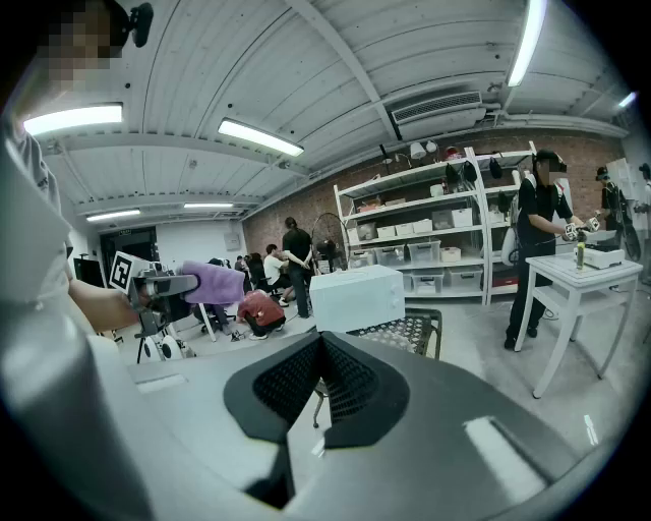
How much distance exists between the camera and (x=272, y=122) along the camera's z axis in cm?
165.9

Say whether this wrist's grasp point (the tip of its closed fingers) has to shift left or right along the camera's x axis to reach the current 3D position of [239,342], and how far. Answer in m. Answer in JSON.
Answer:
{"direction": "left", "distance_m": 1.137}

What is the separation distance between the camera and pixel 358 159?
2633 mm

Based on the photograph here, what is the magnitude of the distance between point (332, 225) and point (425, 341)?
8.755 feet

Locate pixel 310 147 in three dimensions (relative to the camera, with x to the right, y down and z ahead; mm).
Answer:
(-255, -2036, 2486)

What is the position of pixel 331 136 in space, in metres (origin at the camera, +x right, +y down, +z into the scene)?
(0.113, -2.075, 2.257)

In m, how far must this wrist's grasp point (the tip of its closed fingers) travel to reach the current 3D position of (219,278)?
0.226

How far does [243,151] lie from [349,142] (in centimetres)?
188.9

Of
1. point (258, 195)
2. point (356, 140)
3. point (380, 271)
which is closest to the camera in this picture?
point (380, 271)

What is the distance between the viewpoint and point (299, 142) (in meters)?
2.153

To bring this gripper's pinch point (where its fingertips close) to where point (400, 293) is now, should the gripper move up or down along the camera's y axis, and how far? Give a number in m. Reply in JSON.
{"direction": "down", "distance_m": 0.126}

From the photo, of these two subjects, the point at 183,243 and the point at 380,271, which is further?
the point at 183,243

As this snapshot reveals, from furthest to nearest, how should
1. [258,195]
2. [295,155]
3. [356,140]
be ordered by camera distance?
[258,195]
[356,140]
[295,155]

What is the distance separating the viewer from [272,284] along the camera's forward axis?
122.19 inches

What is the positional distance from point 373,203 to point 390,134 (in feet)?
4.163

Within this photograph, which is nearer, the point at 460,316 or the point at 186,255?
the point at 460,316

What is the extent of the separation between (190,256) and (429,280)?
19.405ft

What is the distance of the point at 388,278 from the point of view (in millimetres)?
680

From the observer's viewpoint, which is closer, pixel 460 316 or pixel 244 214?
pixel 460 316

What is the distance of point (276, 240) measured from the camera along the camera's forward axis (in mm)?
4414

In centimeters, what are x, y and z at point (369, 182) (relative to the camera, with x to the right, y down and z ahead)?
(66.7, -109.4, 208.7)

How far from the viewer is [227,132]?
1247mm

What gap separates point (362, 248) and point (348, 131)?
79.12 inches

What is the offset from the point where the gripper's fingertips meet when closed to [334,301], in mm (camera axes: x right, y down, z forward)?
(50, 149, 565)

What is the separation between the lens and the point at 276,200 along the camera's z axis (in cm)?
412.0

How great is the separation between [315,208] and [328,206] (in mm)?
338

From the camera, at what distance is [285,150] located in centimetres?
188.3
